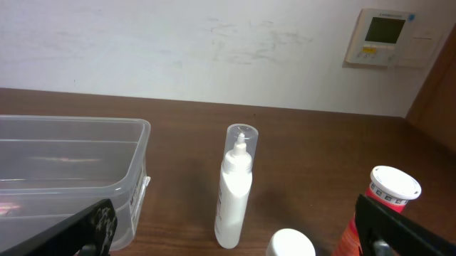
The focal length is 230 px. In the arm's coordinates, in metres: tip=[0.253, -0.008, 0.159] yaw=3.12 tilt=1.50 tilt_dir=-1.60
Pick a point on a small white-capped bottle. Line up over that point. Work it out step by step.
Small white-capped bottle: pixel (243, 134)
Spot straight below the gripper: below the image
Error right in the image ≈ 0.018 m
Error up in the image ≈ 0.116 m
Image right, in the arm's axes = (cos(yaw), sin(yaw)) = (cos(3.12), sin(3.12)) = (-1.000, 0.022)
Image up, in the arm's axes = (-sin(yaw), cos(yaw)) = (-0.022, -1.000)
Move = error right · image right + error up · image up = 0.018 · (-1.000, 0.022) + 0.116 · (-0.022, -1.000) = (-0.021, -0.116) m
Target = tip + move = (0.253, -0.008) + (-0.021, -0.116) = (0.232, -0.124) m
Length of the move = √((-0.021)² + (-0.116)²) = 0.118 m
Lined up already (within 0.02 m)? 0.118 ≥ 0.02, so no
